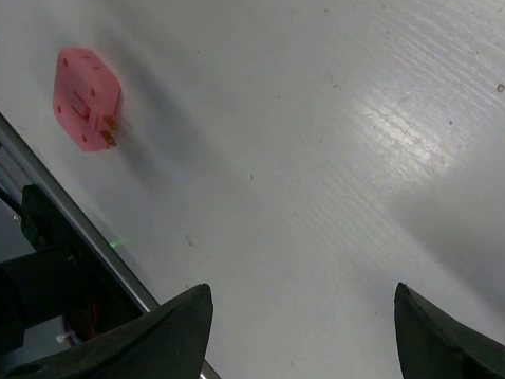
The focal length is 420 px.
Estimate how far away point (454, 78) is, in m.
0.169
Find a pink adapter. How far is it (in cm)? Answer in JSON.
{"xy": [88, 90], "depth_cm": 29.1}
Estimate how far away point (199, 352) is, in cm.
13.3
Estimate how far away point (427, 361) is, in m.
0.101
